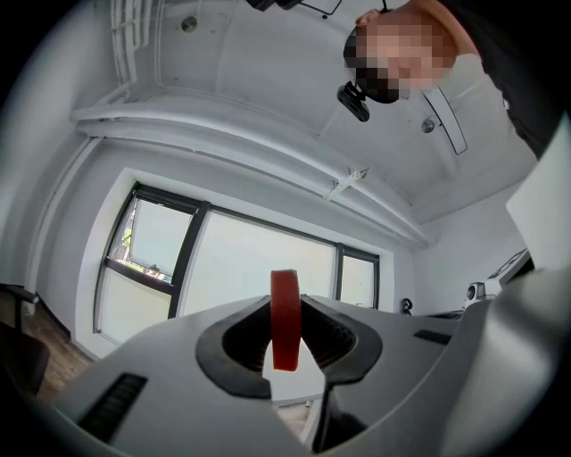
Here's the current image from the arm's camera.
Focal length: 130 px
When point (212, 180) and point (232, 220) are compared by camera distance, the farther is point (232, 220).
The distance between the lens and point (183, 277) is 0.968 metres.
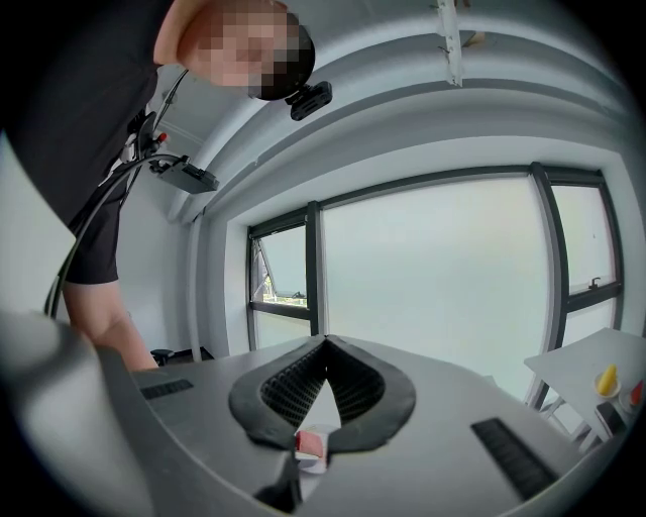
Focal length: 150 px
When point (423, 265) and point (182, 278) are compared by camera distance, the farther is point (182, 278).
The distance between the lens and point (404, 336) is 0.838 metres.
